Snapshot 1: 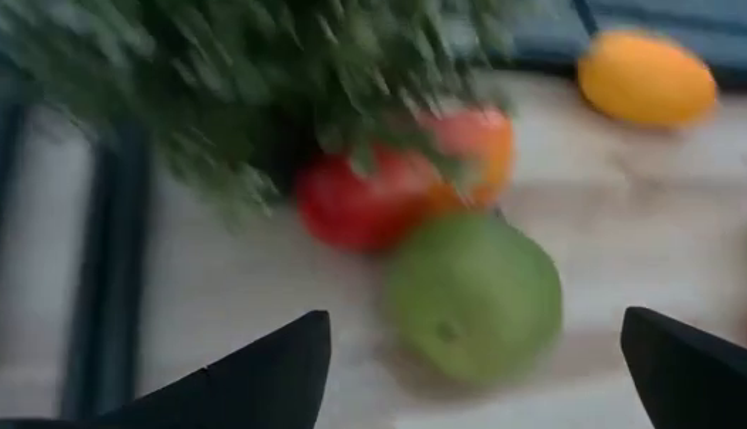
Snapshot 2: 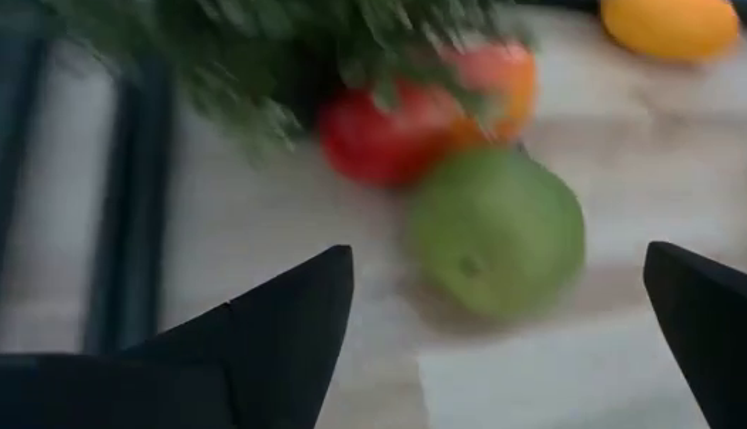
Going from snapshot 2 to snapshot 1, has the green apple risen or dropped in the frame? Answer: dropped
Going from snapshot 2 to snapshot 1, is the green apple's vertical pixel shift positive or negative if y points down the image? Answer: positive
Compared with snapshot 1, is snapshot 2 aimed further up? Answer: no
